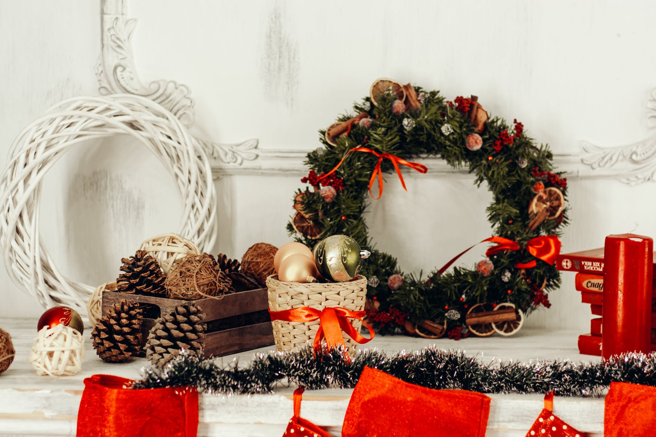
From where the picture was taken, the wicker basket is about 94.6 cm away.
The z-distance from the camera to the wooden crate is 103.1 cm.
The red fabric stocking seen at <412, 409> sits 86.1 cm from the camera.
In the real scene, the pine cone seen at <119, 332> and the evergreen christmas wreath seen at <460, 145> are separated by 55.8 cm, point to point.
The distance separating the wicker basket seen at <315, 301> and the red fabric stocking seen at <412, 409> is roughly 17.9 cm.
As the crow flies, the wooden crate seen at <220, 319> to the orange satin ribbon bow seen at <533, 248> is 46.3 cm.
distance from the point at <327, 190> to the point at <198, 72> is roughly 34.4 cm
